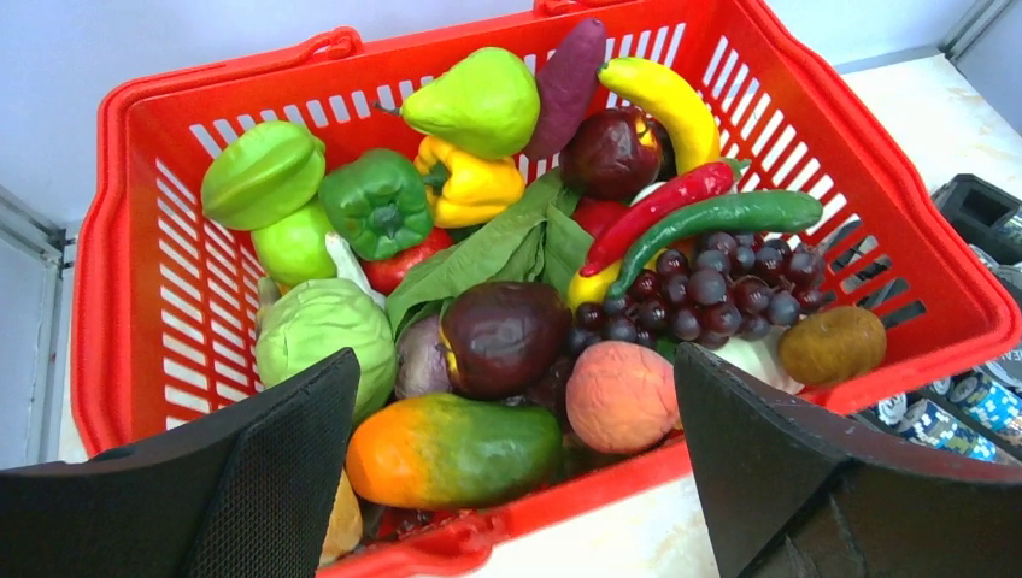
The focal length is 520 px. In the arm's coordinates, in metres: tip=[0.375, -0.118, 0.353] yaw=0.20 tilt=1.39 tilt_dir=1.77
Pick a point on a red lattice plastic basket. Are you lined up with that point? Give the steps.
Red lattice plastic basket: at (275, 84)
Going straight down, the gripper lands at: (513, 464)
Gap right in the image: about -0.159 m
Gap up in the image: about 0.228 m
Image right, in the arm's axes = (cos(yaw), sin(yaw)) = (cos(0.20), sin(0.20)) = (0.980, 0.199)
Image up, in the arm's axes = (-sin(yaw), cos(yaw)) = (-0.199, 0.980)
Move = gap right * image right + gap up * image up = -0.159 * (0.980, 0.199) + 0.228 * (-0.199, 0.980) = (-0.201, 0.192) m
New position = tip + move = (0.375, -0.118) + (-0.201, 0.192) = (0.174, 0.074) m
Distance to move = sqrt((-0.201)^2 + 0.192^2) = 0.278 m
Lined up (within 0.02 m)? 0.278 >= 0.02, so no
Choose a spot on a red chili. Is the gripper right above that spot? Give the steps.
Red chili: at (708, 181)
Going straight down, the gripper lands at: (513, 464)
Gap right in the image: about 0.133 m
Gap up in the image: about 0.185 m
Image right, in the arm's axes = (cos(yaw), sin(yaw)) = (cos(0.20), sin(0.20)) = (0.980, 0.199)
Image up, in the arm's axes = (-sin(yaw), cos(yaw)) = (-0.199, 0.980)
Move = gap right * image right + gap up * image up = 0.133 * (0.980, 0.199) + 0.185 * (-0.199, 0.980) = (0.094, 0.208) m
New position = tip + move = (0.375, -0.118) + (0.094, 0.208) = (0.469, 0.090) m
Distance to move = sqrt(0.094^2 + 0.208^2) = 0.228 m
Lined up (within 0.02 m)? 0.228 >= 0.02, so no
